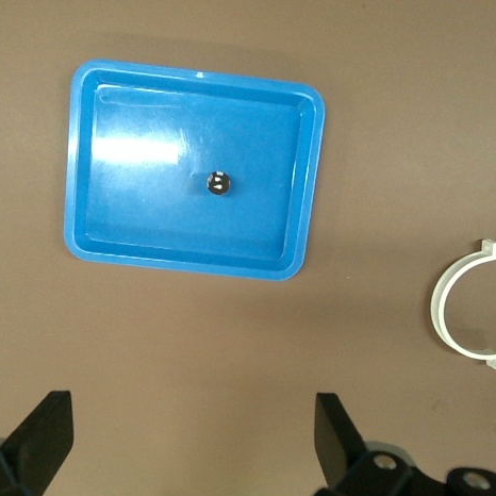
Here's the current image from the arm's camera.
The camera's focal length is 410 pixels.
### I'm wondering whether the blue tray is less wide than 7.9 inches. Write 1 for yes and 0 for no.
0

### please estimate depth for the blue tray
approx. 22.4 inches

